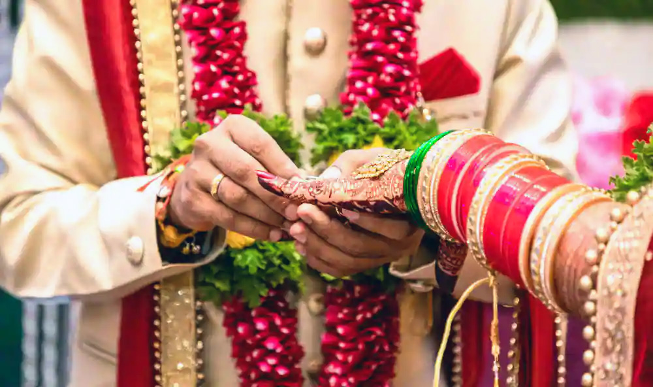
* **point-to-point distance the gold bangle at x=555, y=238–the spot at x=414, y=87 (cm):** 41
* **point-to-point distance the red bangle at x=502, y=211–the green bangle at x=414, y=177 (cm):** 10
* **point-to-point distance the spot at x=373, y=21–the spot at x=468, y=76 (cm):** 10
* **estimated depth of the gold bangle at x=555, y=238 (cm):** 68
